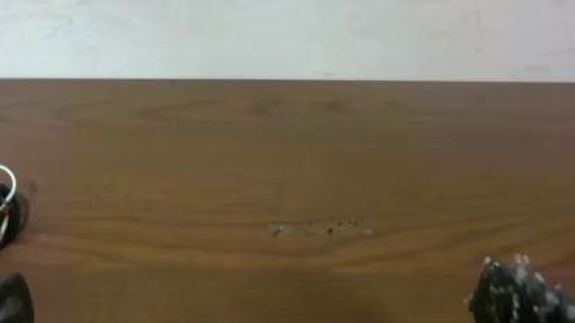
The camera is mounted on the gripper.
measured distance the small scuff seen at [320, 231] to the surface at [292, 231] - 0.9 inches
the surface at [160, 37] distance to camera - 22.0 inches
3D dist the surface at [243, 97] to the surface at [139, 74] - 5.8 inches
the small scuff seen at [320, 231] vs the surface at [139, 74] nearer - the small scuff seen at [320, 231]
